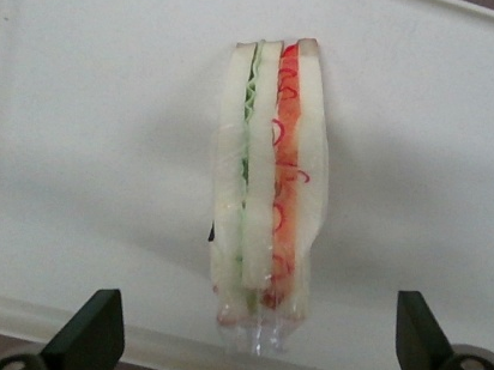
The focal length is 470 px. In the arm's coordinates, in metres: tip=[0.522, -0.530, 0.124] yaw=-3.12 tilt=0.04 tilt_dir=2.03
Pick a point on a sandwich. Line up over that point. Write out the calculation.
Sandwich: pixel (266, 185)
Spot straight below the gripper: (266, 269)
Offset right in the image ≈ 0.000 m
Offset up in the image ≈ 0.027 m
Image right, in the arm's axes = (cos(yaw), sin(yaw)) = (cos(-3.12), sin(-3.12)) = (-1.000, -0.022)
Image up, in the arm's axes = (-sin(yaw), cos(yaw)) = (0.022, -1.000)
Move = offset right × image right + offset up × image up = 0.000 × (-1.000, -0.022) + 0.027 × (0.022, -1.000) = (0.001, -0.027) m
New position = tip + move = (0.522, -0.530) + (0.001, -0.027) = (0.523, -0.557) m
Distance to move = √(0.001² + (-0.027)²) = 0.027 m
Lined up already (within 0.02 m)? 0.027 ≥ 0.02, so no
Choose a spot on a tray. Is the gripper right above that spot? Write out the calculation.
Tray: pixel (486, 167)
Spot straight below the gripper: (266, 269)
Offset right in the image ≈ 0.128 m
Offset up in the image ≈ 0.014 m
Image right, in the arm's axes = (cos(yaw), sin(yaw)) = (cos(-3.12), sin(-3.12)) = (-1.000, -0.022)
Image up, in the arm's axes = (-sin(yaw), cos(yaw)) = (0.022, -1.000)
Move = offset right × image right + offset up × image up = 0.128 × (-1.000, -0.022) + 0.014 × (0.022, -1.000) = (-0.128, -0.017) m
New position = tip + move = (0.522, -0.530) + (-0.128, -0.017) = (0.394, -0.547) m
Distance to move = √((-0.128)² + (-0.017)²) = 0.129 m
Lined up (within 0.02 m)? 0.129 ≥ 0.02, so no
